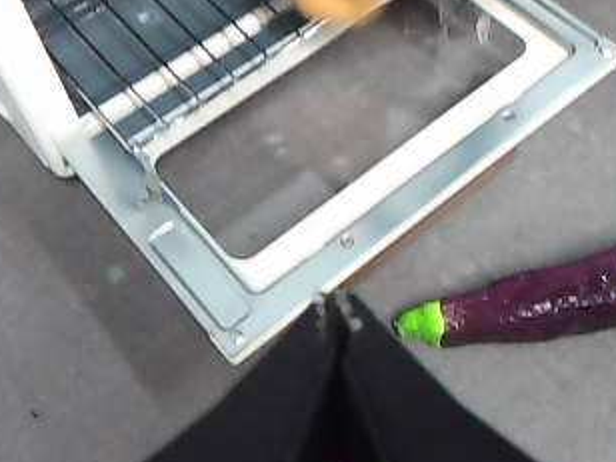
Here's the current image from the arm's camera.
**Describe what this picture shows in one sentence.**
A dark gripper reaches in from the bottom of the view toward a toaster oven with its glass door folded open on a grey surface, with a purple eggplant lying to the right and a blurry orange object near the top.

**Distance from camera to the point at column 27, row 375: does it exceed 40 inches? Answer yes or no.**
No

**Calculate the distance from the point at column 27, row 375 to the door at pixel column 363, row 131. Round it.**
Straight-line distance, the point at column 27, row 375 to the door at pixel column 363, row 131: 9 inches.

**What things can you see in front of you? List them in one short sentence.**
I can see an open toaster oven with a wire rack, an eggplant, a blurry orange item and my dark gripper.

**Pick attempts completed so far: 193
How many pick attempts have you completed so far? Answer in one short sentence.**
I have completed 193 pick attempts so far.

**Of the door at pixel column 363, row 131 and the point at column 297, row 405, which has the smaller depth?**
Weighing the door at pixel column 363, row 131 against the point at column 297, row 405 for camera distance, the nearer is the point at column 297, row 405.

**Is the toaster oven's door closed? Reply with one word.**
No

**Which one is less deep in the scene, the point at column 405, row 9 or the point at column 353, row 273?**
Checking the point at column 405, row 9 against the point at column 353, row 273, the one with less depth is the point at column 353, row 273.

